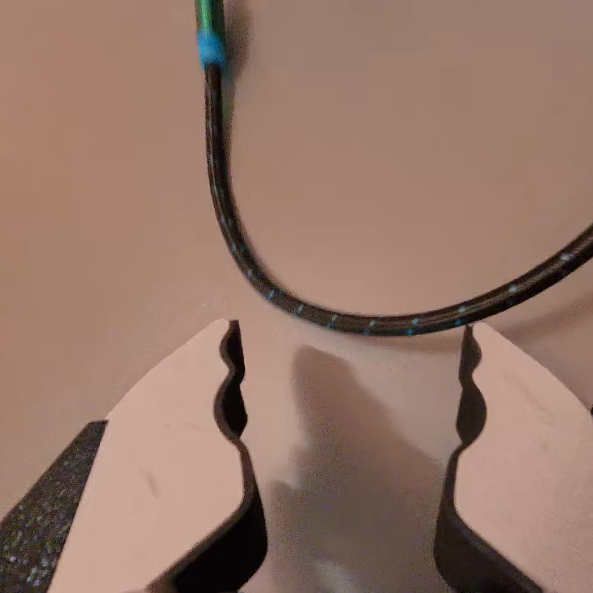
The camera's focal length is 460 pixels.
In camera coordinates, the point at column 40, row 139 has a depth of 24.4 cm.
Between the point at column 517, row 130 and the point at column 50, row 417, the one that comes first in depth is the point at column 517, row 130.
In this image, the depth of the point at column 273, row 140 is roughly 20.1 cm.
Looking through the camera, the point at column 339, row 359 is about 16.4 cm away.
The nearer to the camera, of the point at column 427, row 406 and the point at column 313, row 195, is the point at column 427, row 406.
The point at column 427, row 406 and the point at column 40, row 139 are 21.6 cm apart.
